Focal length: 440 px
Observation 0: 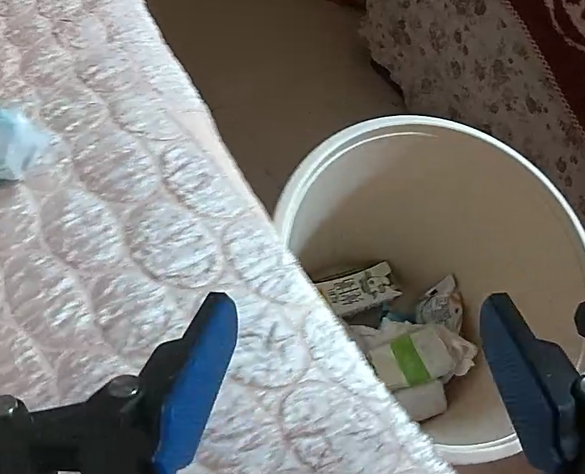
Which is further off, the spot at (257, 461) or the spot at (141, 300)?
The spot at (141, 300)
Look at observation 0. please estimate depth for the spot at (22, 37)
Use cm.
Approximately 21.9 cm
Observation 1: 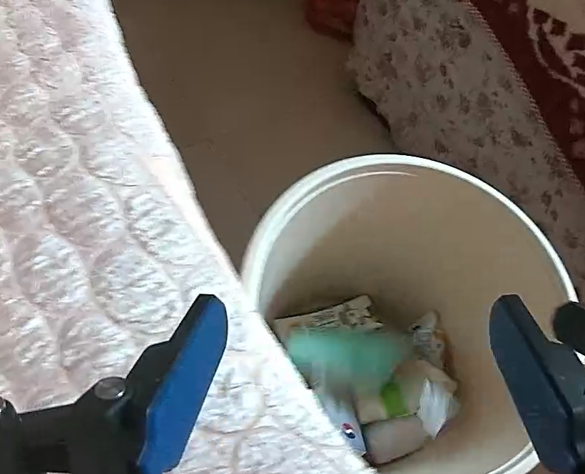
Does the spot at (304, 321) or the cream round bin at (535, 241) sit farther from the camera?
The spot at (304, 321)
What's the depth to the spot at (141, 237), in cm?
Approximately 18.5 cm
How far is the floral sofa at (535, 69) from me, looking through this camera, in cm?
Approximately 47.8 cm
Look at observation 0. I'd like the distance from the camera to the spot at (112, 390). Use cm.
Approximately 8.1 cm
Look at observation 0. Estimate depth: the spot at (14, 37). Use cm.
Approximately 21.9 cm
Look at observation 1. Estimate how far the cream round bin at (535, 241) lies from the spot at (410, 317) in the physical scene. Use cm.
Approximately 19.9 cm
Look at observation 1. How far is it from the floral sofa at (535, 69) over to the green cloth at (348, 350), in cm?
Approximately 42.7 cm
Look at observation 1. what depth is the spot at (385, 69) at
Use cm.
Approximately 80.4 cm
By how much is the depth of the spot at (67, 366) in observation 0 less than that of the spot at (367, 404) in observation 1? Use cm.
27.5 cm
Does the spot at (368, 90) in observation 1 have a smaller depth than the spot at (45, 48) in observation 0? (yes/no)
No
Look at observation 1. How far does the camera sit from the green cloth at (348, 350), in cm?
Approximately 46.3 cm
